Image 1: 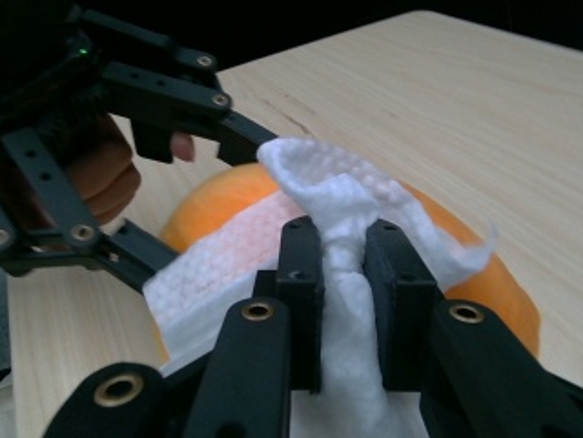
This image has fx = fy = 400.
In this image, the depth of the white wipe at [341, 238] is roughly 0.098 m.
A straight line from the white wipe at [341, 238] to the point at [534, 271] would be 0.190 m long.
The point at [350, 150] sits 0.344 m from the camera.
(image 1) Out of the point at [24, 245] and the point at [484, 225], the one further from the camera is the point at [484, 225].
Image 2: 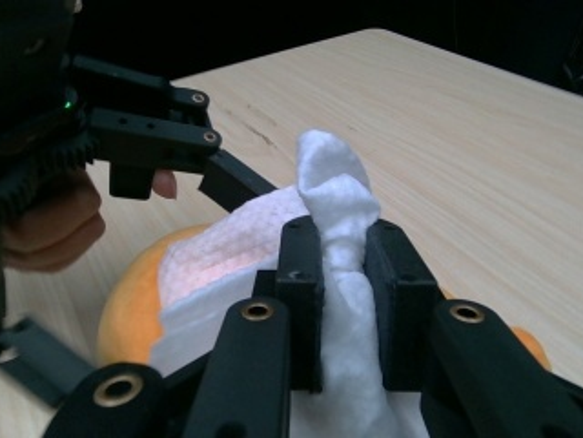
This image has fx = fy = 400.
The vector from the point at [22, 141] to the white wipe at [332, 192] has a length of 0.109 m.
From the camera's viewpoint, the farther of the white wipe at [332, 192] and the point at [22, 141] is the point at [22, 141].
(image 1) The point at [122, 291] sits 0.254 m from the camera.
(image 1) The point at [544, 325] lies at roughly 0.206 m from the camera.
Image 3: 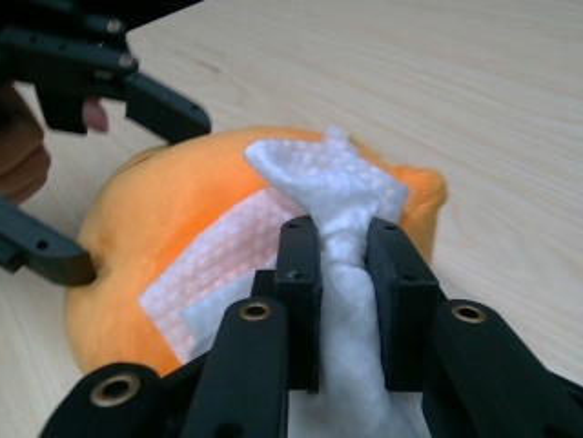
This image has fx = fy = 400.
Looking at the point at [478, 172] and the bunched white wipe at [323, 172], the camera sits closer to the bunched white wipe at [323, 172].
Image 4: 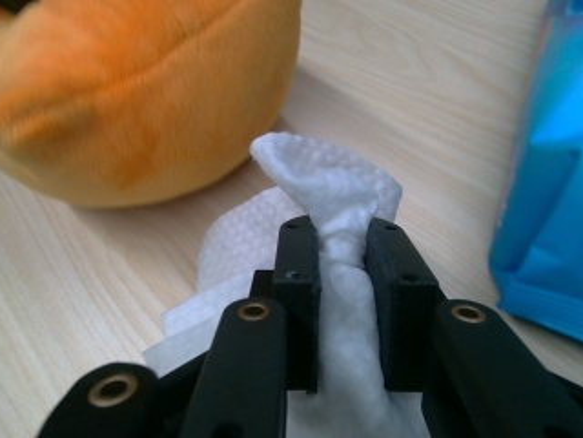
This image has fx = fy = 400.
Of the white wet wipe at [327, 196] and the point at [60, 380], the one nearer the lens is the white wet wipe at [327, 196].
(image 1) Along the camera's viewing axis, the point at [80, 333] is 0.234 m out.
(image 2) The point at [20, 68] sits 0.134 m from the camera.
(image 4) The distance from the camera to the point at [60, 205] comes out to 0.179 m.
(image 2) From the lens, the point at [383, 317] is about 0.078 m away.
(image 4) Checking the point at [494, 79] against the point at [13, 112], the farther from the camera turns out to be the point at [494, 79].
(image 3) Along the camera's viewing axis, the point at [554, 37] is 0.349 m out.
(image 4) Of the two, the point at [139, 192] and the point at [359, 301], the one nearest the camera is the point at [359, 301].
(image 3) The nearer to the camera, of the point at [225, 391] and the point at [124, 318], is the point at [225, 391].
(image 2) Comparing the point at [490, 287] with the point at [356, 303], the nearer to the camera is the point at [356, 303].
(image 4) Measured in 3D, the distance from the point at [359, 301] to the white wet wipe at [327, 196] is 0.031 m.
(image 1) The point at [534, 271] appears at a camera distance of 0.232 m.
